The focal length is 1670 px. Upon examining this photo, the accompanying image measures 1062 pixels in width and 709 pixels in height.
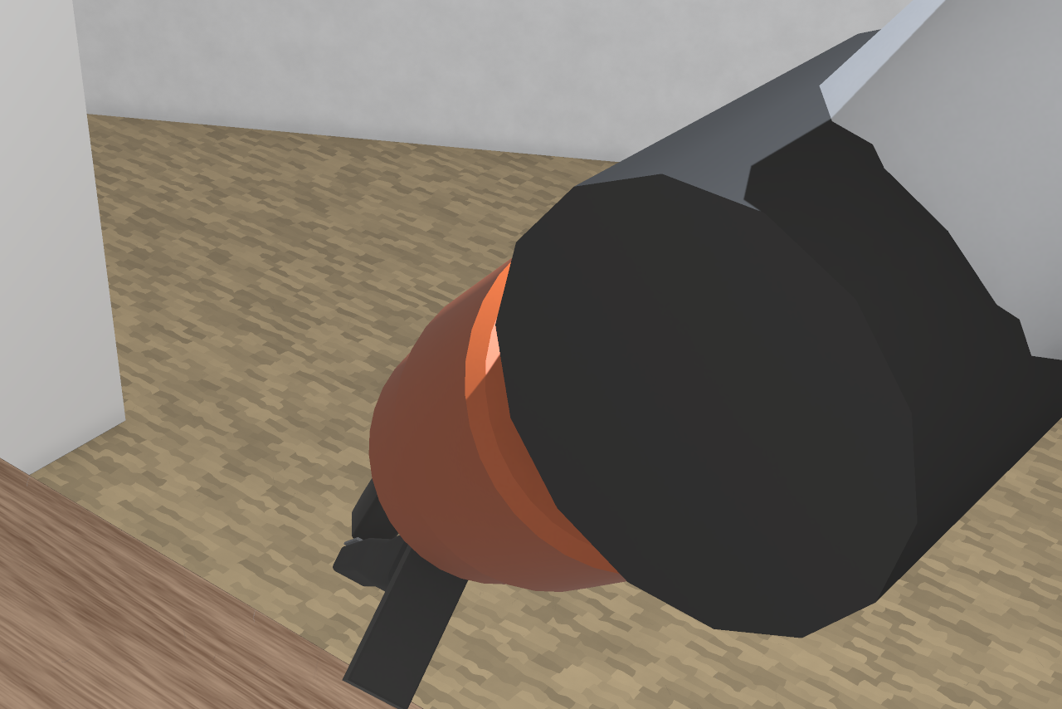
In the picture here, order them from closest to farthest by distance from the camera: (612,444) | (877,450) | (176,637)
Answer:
1. (877,450)
2. (612,444)
3. (176,637)

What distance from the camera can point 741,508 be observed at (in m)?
0.234

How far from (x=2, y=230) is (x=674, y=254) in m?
2.007

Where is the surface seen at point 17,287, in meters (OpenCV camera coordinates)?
(-0.661, -0.086, 2.157)

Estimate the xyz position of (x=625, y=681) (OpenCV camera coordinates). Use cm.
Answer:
(11.2, 38.7, 198.3)

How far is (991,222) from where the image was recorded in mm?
221

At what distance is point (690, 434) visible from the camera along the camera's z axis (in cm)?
23.5

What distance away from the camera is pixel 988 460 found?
0.758 ft

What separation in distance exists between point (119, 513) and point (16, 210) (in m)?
0.422

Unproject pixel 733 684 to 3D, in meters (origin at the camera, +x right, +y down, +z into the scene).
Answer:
(0.239, 0.391, 1.983)

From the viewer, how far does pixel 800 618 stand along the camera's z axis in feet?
0.773

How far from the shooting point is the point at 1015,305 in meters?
0.226

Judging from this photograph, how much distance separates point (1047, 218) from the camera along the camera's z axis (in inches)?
8.65

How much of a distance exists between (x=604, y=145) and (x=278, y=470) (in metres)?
1.117

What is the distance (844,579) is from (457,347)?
11.5 cm

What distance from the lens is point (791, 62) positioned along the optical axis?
301.3 centimetres

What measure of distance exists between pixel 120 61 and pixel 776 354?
3163 millimetres

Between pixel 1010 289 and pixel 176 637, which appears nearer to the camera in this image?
pixel 1010 289

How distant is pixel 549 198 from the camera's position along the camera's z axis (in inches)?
119.44

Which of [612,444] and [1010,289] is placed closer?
[1010,289]

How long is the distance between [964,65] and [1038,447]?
229.6 cm

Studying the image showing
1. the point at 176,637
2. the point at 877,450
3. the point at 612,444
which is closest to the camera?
the point at 877,450
